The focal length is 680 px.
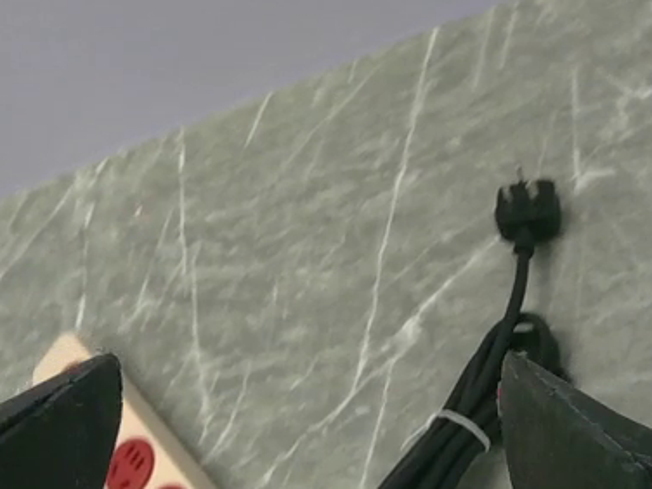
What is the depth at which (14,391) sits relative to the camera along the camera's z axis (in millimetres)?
523

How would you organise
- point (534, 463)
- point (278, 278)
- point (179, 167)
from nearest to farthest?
1. point (534, 463)
2. point (278, 278)
3. point (179, 167)

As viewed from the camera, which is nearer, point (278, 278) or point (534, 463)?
point (534, 463)

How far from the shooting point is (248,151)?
565 mm

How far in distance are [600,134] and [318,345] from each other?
0.710ft

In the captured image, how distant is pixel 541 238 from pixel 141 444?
0.260 m

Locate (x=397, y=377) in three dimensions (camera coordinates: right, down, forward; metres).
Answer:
(0.041, 0.075, 0.382)

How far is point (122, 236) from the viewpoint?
1.889 ft

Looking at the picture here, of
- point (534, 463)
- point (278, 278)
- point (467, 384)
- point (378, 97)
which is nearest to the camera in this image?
point (534, 463)

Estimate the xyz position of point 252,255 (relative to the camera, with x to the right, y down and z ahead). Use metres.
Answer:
(-0.053, 0.009, 0.492)

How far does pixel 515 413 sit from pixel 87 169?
1.981 ft

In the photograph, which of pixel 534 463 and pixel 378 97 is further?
pixel 378 97

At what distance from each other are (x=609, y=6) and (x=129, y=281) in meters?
0.407

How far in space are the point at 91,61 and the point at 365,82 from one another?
9.30 inches

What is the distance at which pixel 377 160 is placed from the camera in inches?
19.41

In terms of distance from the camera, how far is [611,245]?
372 millimetres

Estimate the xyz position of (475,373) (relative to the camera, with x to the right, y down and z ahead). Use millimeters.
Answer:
(75, 65, 338)

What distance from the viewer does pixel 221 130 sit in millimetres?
602

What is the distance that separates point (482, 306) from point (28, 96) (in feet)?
1.506

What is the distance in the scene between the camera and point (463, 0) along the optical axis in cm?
53.8

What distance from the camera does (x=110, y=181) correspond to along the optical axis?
634mm

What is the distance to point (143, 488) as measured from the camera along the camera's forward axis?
374 mm

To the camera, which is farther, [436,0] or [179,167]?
[179,167]
